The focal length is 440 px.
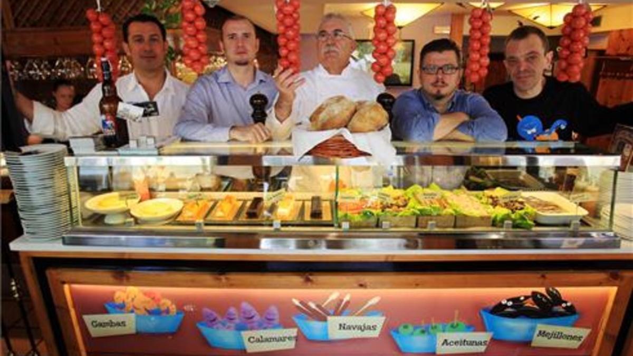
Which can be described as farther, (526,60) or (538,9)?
(538,9)

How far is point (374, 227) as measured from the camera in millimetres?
2354

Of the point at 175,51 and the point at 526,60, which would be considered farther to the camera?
the point at 175,51

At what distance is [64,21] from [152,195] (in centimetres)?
438

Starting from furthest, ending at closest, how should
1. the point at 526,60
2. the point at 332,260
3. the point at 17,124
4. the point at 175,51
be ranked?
1. the point at 175,51
2. the point at 526,60
3. the point at 17,124
4. the point at 332,260

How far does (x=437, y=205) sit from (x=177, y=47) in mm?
3866

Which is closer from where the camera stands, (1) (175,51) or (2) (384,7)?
(2) (384,7)

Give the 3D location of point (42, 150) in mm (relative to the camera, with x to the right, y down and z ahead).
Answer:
(-1442, -144, 2318)

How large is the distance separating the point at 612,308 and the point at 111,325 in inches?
108

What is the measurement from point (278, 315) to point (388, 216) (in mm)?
805

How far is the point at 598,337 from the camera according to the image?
2.46 metres

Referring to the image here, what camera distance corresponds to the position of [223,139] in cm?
270

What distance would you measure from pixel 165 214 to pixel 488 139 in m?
1.91

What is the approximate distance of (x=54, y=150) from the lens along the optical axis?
232cm

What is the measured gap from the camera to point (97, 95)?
11.7 feet

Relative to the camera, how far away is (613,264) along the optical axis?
2.30 metres

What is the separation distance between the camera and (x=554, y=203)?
2496mm

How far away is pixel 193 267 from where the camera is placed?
230 cm

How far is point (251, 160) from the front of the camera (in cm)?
221

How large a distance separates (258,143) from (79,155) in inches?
36.3

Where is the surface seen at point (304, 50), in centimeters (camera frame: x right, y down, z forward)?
(-29, -312, 1078)

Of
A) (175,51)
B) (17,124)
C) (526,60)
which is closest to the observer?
(17,124)

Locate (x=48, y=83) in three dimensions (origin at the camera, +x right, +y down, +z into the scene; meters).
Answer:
(-3.56, -1.25, 5.86)
